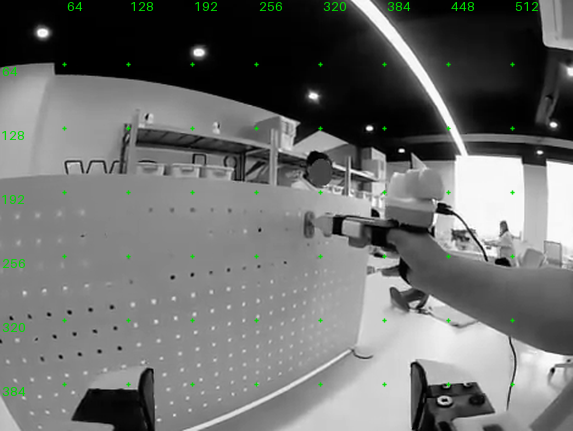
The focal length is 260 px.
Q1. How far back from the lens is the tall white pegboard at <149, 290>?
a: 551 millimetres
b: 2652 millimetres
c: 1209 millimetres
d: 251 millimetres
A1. d

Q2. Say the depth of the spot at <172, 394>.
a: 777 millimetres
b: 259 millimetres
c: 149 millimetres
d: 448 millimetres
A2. b

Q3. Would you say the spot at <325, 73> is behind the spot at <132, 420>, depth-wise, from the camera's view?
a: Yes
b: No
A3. a

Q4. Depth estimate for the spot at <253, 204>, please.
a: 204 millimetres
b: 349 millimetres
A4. b

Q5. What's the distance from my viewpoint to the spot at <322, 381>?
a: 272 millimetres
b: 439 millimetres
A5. b

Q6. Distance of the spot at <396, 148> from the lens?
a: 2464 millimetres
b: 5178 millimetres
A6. b

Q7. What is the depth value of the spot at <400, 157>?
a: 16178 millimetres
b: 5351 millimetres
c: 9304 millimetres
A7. b

